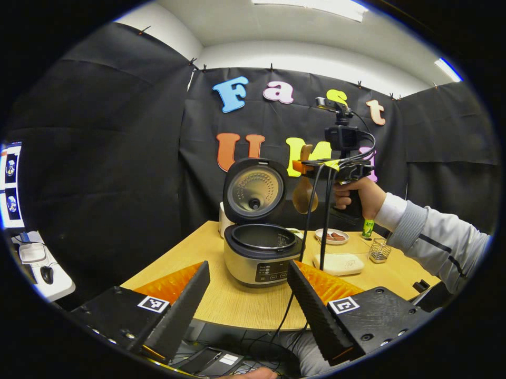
I'm about to grab the raised lid near (254,191). How wide is it?
a. 213 millimeters
b. 146 millimeters

a.

What distance is the counter near (214,300) from the camera at?
a. 328 millimeters
b. 187 millimeters

a.

Please tell me whether the rice cooker near (260,252) or the raised lid near (254,191) is farther from the camera.
a. the rice cooker
b. the raised lid

b.

